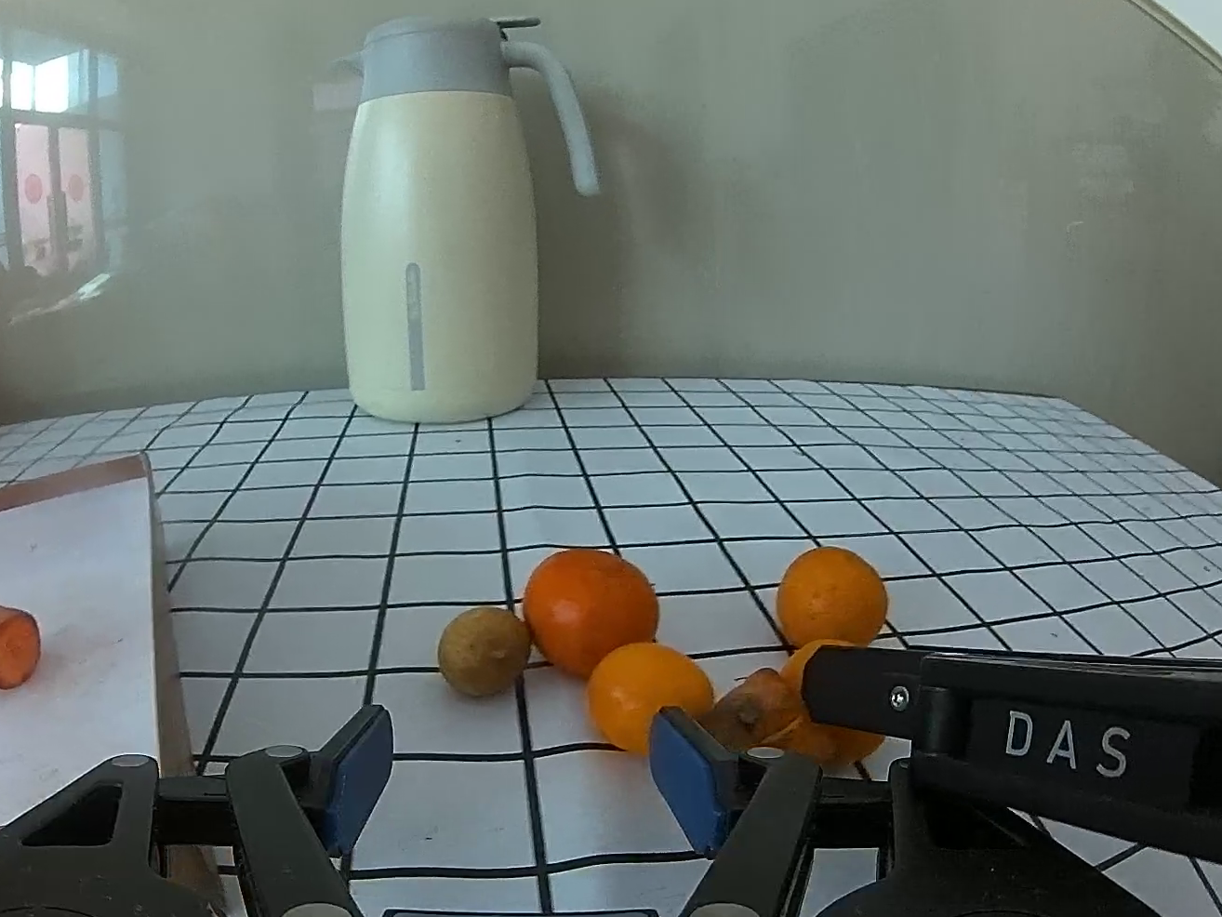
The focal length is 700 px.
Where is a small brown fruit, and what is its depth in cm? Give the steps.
Location: (483, 647)
Endpoints: (456, 690), (508, 612)
Apparent size = sqrt((508 - 456)**2 + (690 - 612)**2) = 94 px
Real size ~ 2.8 cm
Depth = focal length * real size / apparent size = 700 * 2.8 / 94 = 20.9 cm
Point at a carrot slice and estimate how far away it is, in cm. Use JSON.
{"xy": [2, 639], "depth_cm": 19.0}
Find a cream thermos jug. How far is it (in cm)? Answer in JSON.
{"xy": [436, 202], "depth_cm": 38.0}
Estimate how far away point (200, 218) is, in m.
0.485
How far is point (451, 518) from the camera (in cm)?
32.2
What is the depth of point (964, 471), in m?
0.381
